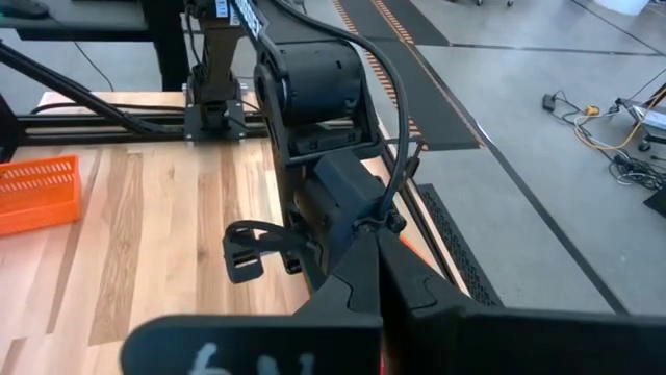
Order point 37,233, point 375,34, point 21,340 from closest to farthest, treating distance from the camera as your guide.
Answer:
point 21,340, point 37,233, point 375,34

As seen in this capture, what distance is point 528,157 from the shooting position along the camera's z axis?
2.47 m

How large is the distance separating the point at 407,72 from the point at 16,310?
307.0cm

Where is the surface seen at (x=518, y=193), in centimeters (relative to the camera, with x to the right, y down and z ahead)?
(117.5, 1.8, 217.0)

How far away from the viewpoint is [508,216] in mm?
2007

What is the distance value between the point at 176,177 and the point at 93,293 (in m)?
0.25

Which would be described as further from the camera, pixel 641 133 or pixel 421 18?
pixel 421 18

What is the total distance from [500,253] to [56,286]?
1.84m

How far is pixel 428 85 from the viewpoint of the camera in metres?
2.96

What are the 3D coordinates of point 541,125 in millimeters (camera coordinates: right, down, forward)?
(1715, -543, 2805)

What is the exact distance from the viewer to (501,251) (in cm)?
180.3

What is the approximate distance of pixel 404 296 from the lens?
0.07m

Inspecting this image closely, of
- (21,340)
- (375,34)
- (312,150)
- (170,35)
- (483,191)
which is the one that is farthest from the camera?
(375,34)

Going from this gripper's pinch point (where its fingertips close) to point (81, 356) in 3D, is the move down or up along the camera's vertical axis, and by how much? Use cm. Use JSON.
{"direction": "down", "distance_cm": 19.8}

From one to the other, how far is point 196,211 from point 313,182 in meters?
0.44

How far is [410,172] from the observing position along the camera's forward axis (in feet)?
2.49

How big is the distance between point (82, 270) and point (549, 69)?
14.176ft

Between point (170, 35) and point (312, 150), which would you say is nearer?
point (312, 150)

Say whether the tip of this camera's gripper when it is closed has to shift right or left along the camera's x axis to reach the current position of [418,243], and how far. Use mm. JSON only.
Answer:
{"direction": "right", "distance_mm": 142}

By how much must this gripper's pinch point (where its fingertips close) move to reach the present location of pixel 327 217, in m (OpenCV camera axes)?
(-0.017, -0.001, 0.118)

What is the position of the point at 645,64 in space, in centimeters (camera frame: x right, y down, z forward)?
(383.3, -156.8, 415.6)

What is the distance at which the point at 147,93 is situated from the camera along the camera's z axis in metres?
0.82

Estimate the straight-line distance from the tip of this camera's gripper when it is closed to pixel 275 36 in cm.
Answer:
19.6

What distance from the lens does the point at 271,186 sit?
681mm

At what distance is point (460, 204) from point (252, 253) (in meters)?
1.86

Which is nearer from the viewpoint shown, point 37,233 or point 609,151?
point 37,233

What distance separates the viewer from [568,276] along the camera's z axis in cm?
176.4
